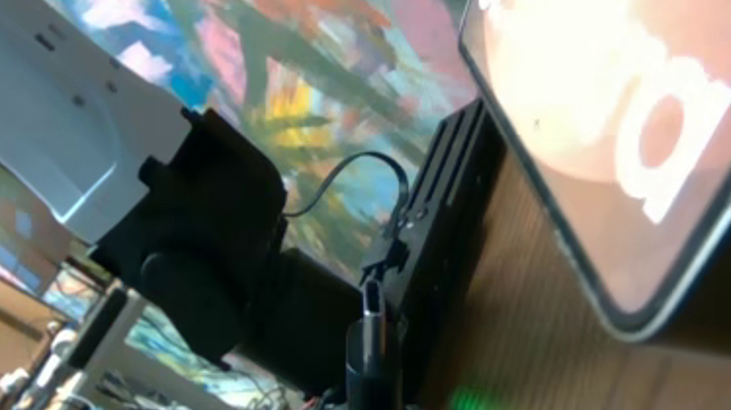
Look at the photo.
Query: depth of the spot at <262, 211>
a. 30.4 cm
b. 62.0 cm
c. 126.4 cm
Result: a
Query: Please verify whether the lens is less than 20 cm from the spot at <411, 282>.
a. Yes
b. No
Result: b
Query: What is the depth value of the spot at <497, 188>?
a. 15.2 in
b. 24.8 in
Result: a
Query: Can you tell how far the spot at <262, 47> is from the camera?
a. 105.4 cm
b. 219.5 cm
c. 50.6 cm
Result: a
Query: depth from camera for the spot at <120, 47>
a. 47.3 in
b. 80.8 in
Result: a
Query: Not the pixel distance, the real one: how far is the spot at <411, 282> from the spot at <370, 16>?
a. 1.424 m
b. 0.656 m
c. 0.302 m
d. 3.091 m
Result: b
